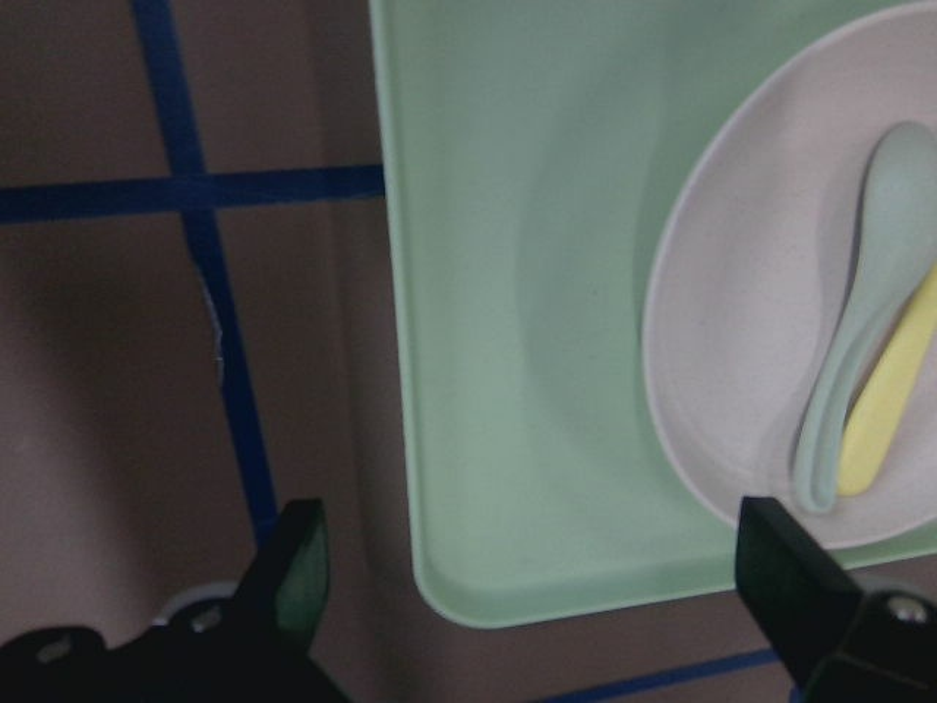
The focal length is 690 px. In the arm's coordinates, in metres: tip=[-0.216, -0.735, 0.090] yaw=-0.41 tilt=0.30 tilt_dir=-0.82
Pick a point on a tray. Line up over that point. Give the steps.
Tray: pixel (548, 125)
Spot straight below the gripper: (457, 396)
Offset right in the image ≈ 0.030 m
Offset up in the image ≈ 0.086 m
Image right, in the arm's axes = (cos(yaw), sin(yaw)) = (cos(-0.41), sin(-0.41)) = (0.917, -0.399)
Image up, in the arm's axes = (-sin(yaw), cos(yaw)) = (0.399, 0.917)
Move = offset right · image right + offset up · image up = 0.030 · (0.917, -0.399) + 0.086 · (0.399, 0.917) = (0.062, 0.067) m
Target = tip + move = (-0.216, -0.735) + (0.062, 0.067) = (-0.154, -0.668) m
Distance to move = √(0.062² + 0.067²) = 0.091 m
Lined up to begin with (within 0.02 m)? 0.091 ≥ 0.02, so no
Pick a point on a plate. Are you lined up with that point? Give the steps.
Plate: pixel (750, 277)
Spot straight below the gripper: (457, 396)
Offset right in the image ≈ 0.110 m
Offset up in the image ≈ 0.031 m
Image right, in the arm's axes = (cos(yaw), sin(yaw)) = (cos(-0.41), sin(-0.41)) = (0.917, -0.399)
Image up, in the arm's axes = (-sin(yaw), cos(yaw)) = (0.399, 0.917)
Move = offset right · image right + offset up · image up = 0.110 · (0.917, -0.399) + 0.031 · (0.399, 0.917) = (0.113, -0.015) m
Target = tip + move = (-0.216, -0.735) + (0.113, -0.015) = (-0.103, -0.750) m
Distance to move = √(0.113² + (-0.015)²) = 0.114 m
Lined up (within 0.02 m)? 0.114 ≥ 0.02, so no
